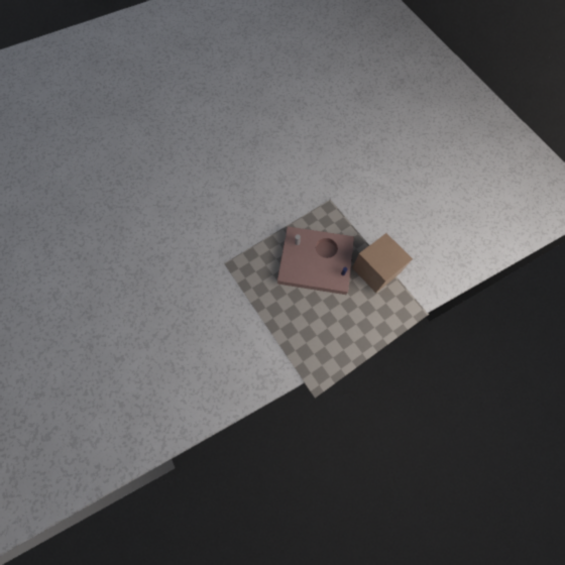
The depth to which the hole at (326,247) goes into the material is 13 mm.
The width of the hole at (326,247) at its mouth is 37 mm.
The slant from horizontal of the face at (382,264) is 0 deg.
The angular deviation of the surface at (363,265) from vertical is 1 deg.
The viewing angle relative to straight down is 20 deg.
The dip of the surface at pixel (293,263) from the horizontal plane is 0 deg.
